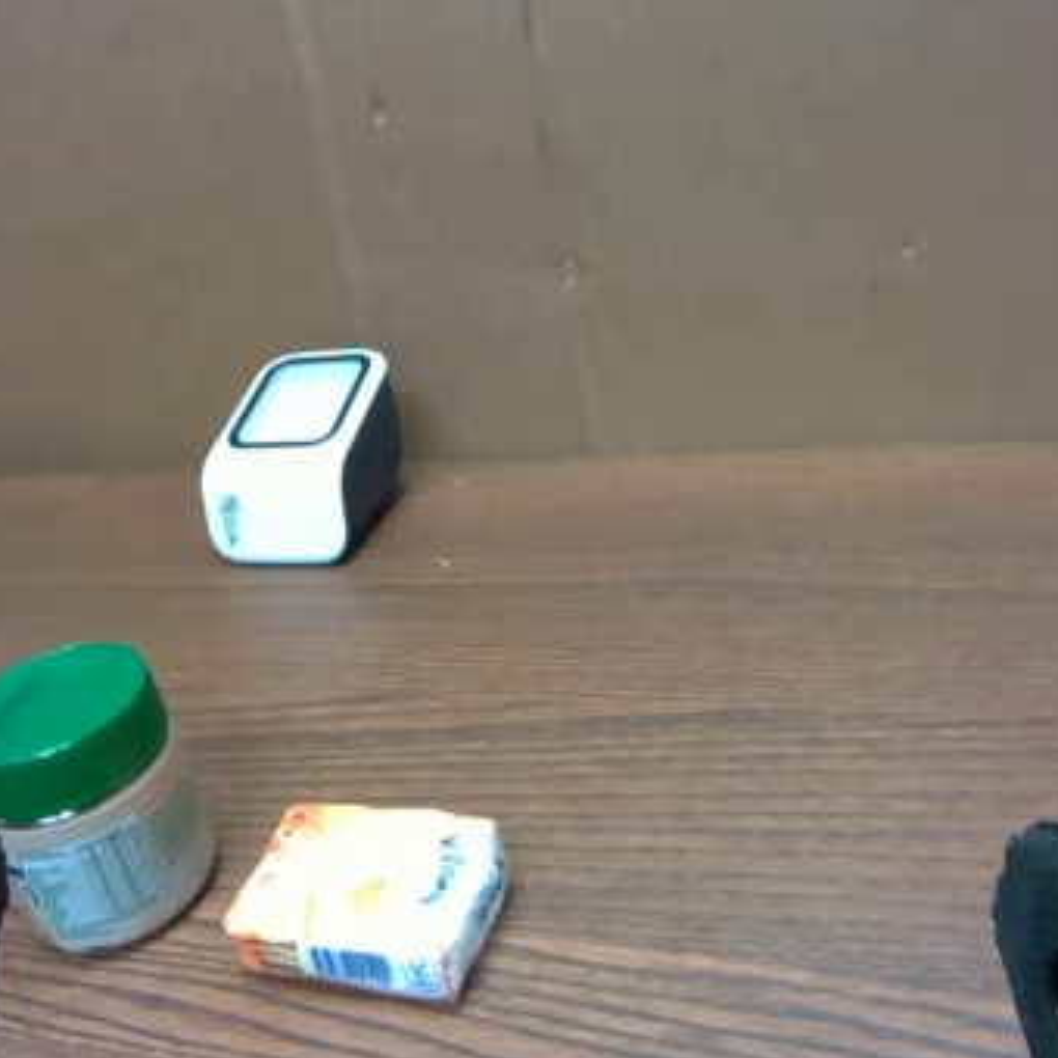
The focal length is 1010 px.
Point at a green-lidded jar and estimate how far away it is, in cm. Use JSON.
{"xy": [63, 751], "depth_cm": 30.4}
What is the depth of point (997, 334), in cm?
56.0
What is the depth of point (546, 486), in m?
0.624
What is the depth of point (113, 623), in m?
0.549
